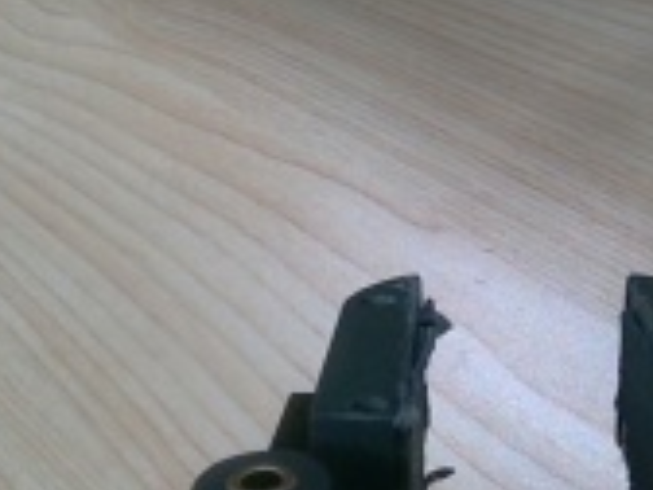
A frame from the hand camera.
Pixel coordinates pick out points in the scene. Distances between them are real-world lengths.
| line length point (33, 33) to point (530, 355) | 0.202 m. |
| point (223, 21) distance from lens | 0.256 m. |
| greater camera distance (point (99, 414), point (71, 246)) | Point (71, 246). |
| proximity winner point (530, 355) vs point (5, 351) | Point (530, 355). |
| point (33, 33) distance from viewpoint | 0.288 m. |
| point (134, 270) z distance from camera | 0.216 m. |
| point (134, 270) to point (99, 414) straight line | 0.037 m. |
